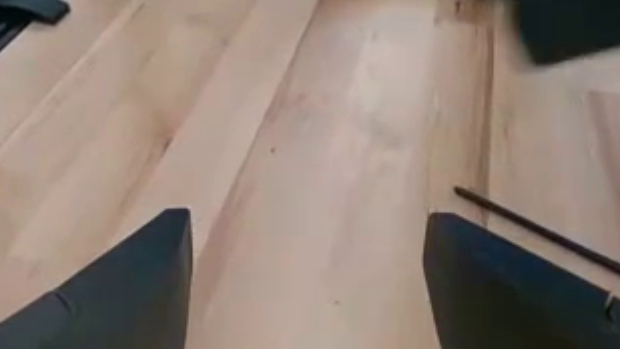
- distance camera to the surface at (219, 95): 42 centimeters
- distance camera to the surface at (119, 343): 7 centimeters
- distance camera to the surface at (466, 237): 9 centimeters
- distance camera to the surface at (119, 181): 35 centimeters
- distance camera to the surface at (366, 237): 34 centimeters
- distance camera to the surface at (414, 81): 45 centimeters
